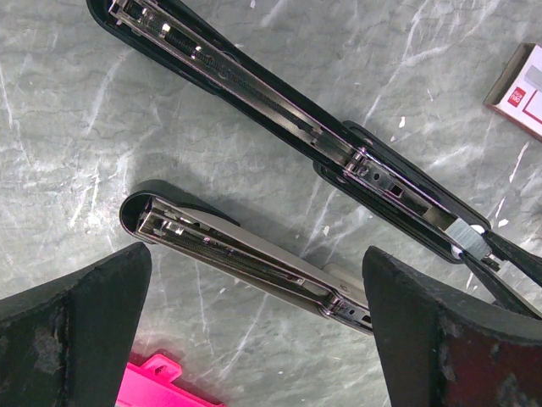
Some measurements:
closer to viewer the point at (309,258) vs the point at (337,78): the point at (337,78)
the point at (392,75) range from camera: 209 millimetres
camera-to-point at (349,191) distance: 227 millimetres
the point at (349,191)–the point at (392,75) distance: 71 millimetres
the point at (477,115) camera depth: 233 millimetres
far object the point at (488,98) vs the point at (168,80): the point at (488,98)
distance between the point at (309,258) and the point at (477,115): 142 millimetres
